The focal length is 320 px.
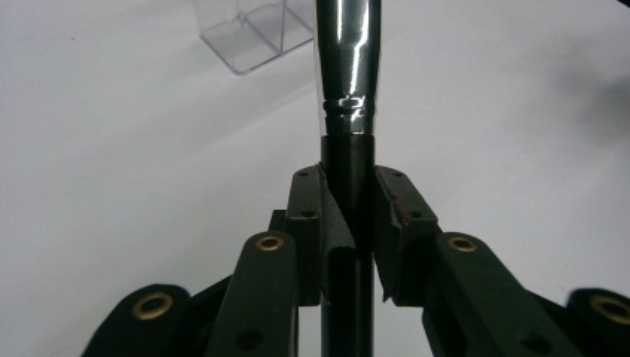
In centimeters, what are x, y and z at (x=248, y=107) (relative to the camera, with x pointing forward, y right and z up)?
(24.1, -5.0, 5.3)

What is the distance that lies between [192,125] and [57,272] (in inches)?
4.57

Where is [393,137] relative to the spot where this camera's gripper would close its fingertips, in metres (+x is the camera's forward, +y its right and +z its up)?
(0.136, 0.050, 0.039)

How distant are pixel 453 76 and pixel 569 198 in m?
0.137

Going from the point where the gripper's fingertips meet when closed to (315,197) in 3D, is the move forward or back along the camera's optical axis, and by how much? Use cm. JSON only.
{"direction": "back", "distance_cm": 3.9}

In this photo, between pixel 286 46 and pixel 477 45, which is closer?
pixel 286 46

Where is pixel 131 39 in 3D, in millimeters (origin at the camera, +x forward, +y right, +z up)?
(254, -146, 111)

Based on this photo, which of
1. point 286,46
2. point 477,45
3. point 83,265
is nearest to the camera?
point 83,265

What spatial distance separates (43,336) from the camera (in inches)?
6.26

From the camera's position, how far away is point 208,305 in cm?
6.3

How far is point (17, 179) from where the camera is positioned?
0.628 feet

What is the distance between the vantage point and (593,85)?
0.318 m

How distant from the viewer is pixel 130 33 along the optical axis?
0.841 ft

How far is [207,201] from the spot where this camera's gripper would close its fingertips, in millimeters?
119

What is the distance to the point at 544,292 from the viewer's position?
211mm

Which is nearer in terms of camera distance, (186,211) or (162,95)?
(186,211)

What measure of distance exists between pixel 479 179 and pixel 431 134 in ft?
0.162

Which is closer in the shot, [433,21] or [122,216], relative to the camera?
[122,216]

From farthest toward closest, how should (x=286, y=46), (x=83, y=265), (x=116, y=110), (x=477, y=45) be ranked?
(x=477, y=45) > (x=286, y=46) > (x=116, y=110) > (x=83, y=265)

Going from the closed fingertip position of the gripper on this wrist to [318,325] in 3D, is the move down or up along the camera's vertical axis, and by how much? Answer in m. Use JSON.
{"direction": "down", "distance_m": 0.075}

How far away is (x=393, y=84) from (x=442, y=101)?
0.045 metres

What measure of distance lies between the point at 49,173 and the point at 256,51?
6.51 inches

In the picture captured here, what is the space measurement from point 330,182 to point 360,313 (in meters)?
0.036

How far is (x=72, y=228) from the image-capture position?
0.184 metres

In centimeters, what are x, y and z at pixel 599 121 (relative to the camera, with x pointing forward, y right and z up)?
(29.6, 26.3, 5.3)

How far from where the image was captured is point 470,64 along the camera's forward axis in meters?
0.303

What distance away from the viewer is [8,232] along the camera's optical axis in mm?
178
